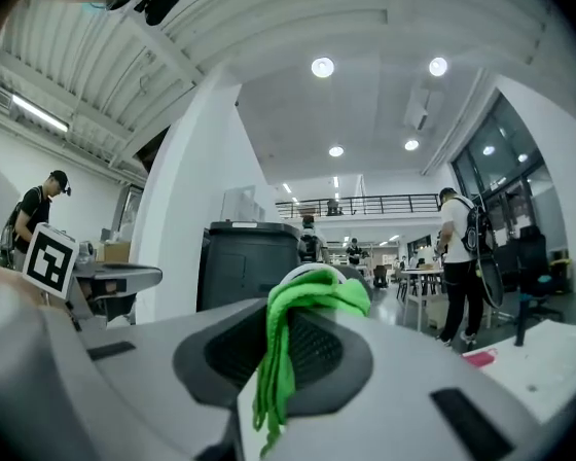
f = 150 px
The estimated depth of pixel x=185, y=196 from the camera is 646 mm.
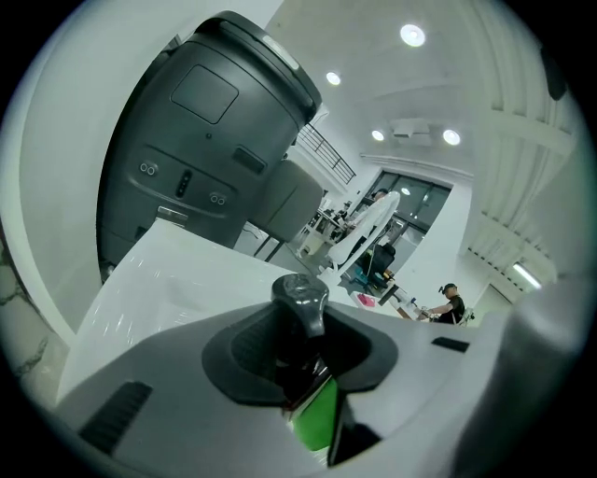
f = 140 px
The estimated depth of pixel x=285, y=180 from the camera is 683 mm.
